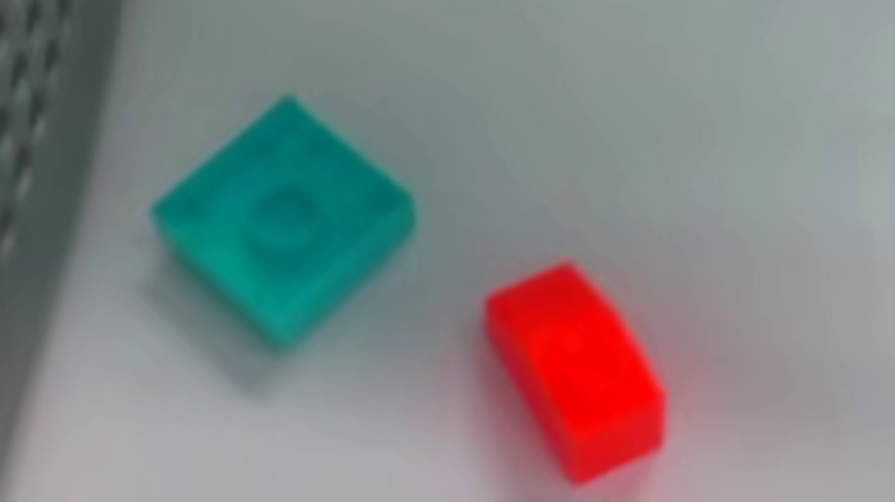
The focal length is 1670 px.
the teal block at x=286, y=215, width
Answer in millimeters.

about 34 millimeters

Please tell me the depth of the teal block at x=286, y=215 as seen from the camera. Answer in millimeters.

about 276 millimeters

